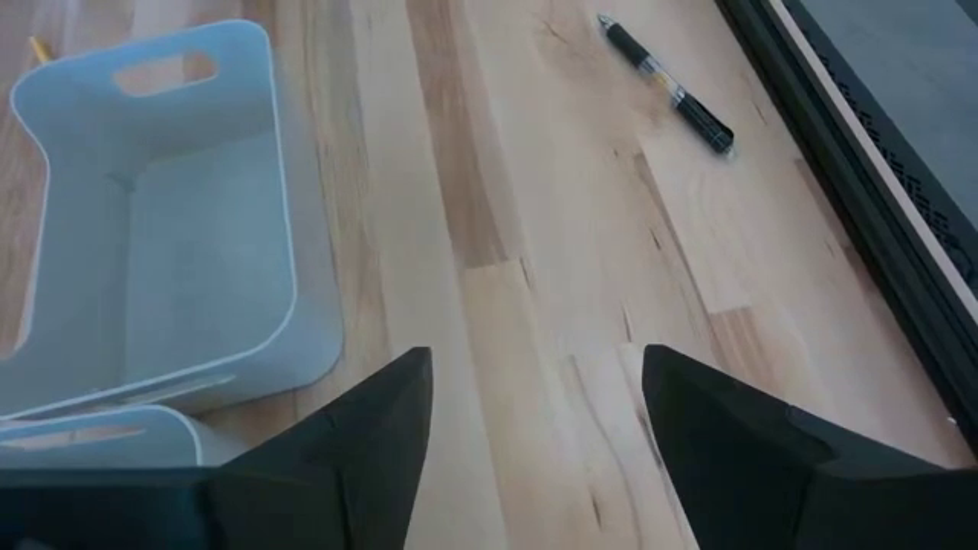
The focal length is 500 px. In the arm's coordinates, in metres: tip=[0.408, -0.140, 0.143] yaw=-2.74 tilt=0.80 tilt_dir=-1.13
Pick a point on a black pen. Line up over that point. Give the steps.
Black pen: at (711, 129)
Going straight down, the gripper lands at: (523, 446)
Gap right in the picture ≈ 0.124 m
Gap up in the picture ≈ 0.190 m
Picture right, in the arm's axes = (cos(yaw), sin(yaw)) = (cos(-2.74), sin(-2.74)) = (-0.920, -0.391)
Picture up, in the arm's axes = (-sin(yaw), cos(yaw)) = (0.391, -0.920)
Move = gap right × picture right + gap up × picture up = 0.124 × (-0.920, -0.391) + 0.190 × (0.391, -0.920) = (-0.040, -0.223) m
New position = tip + move = (0.408, -0.140) + (-0.040, -0.223) = (0.368, -0.363) m
Distance to move = √((-0.040)² + (-0.223)²) = 0.227 m
Lined up to begin with (within 0.02 m)? 0.227 ≥ 0.02, so no
